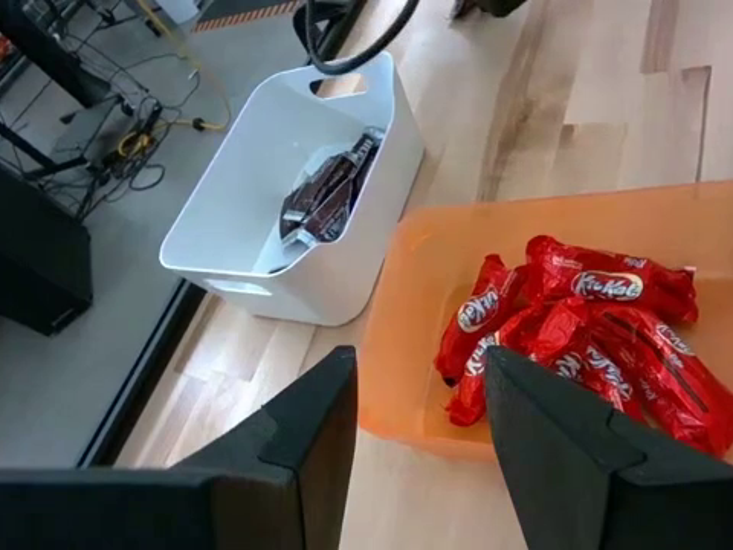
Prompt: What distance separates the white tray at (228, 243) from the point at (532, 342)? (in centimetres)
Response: 25.3 cm

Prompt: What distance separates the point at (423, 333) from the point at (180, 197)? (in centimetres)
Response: 228.9 cm

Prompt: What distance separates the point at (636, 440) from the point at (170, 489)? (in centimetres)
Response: 5.7 cm

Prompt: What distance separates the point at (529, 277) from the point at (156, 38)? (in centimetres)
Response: 428.4 cm

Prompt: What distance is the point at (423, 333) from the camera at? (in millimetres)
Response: 289 mm

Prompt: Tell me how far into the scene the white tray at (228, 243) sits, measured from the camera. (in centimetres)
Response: 39.9 cm

